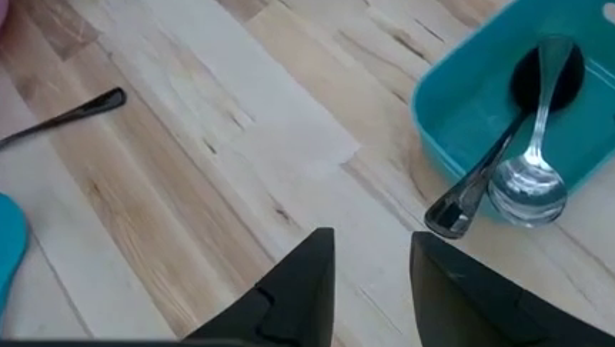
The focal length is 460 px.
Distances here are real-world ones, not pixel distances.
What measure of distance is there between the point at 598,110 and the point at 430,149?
0.422 ft

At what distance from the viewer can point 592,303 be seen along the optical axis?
0.262 meters

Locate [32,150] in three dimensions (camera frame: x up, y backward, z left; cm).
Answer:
(1.8, -37.3, 21.5)

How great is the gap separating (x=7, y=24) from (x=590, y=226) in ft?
1.634

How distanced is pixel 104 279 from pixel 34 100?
6.75 inches

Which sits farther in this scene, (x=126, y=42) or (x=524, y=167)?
(x=126, y=42)

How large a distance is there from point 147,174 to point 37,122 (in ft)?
0.374

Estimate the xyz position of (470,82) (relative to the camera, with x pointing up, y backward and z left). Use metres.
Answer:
(0.060, -0.299, -0.108)

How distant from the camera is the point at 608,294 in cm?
26.1

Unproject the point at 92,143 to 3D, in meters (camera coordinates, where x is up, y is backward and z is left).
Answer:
(0.023, -0.365, 0.166)

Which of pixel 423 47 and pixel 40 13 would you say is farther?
pixel 40 13

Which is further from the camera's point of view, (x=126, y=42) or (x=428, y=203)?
(x=126, y=42)

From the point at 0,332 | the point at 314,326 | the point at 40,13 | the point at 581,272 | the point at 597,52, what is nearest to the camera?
the point at 314,326

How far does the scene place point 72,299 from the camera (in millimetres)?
322

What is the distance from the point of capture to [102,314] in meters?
0.314

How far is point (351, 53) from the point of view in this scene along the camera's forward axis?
352 mm

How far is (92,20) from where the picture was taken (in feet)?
1.349

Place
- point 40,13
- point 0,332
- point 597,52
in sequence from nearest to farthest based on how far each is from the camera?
point 597,52 → point 0,332 → point 40,13

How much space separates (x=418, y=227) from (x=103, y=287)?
216mm

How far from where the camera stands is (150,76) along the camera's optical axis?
37.9 cm

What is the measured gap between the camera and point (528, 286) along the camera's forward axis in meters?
0.271

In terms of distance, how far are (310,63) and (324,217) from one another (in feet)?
0.404

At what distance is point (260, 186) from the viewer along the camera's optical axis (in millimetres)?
327
